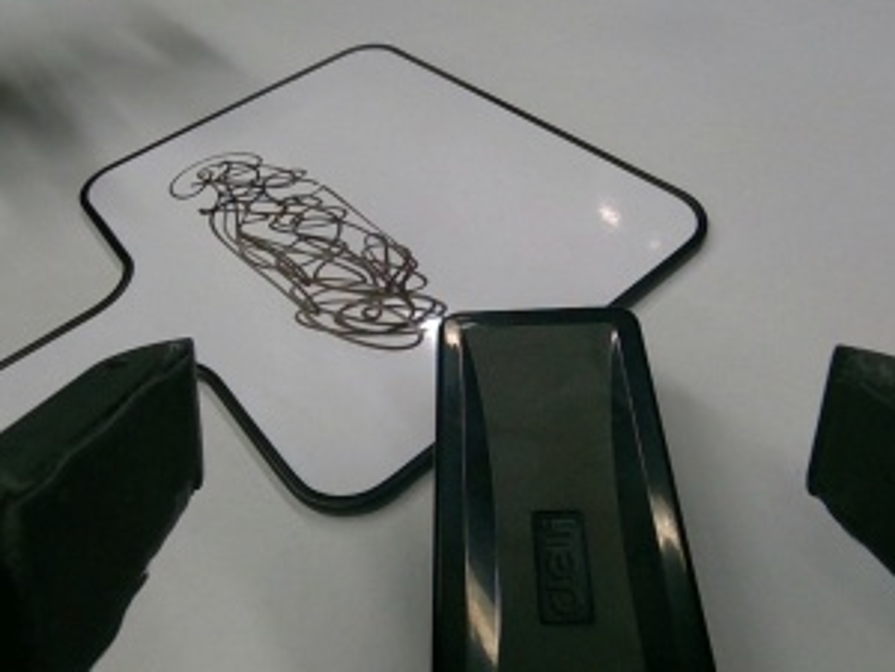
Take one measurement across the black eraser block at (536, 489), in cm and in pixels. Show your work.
Real size: about 4.7 cm
Endpoints: (437, 489), (672, 489)
Size in the image = 672 - 437 = 235 px
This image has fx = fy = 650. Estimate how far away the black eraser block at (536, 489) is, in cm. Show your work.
Depth = focal length * real size / size in the image = 650 * 4.7 / 235 = 13.0 cm
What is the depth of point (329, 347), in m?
0.198
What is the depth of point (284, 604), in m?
0.151
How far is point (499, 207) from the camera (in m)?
0.231
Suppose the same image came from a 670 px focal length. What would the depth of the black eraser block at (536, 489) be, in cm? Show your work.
Depth = focal length * real size / size in the image = 670 * 4.7 / 235 = 13.4 cm
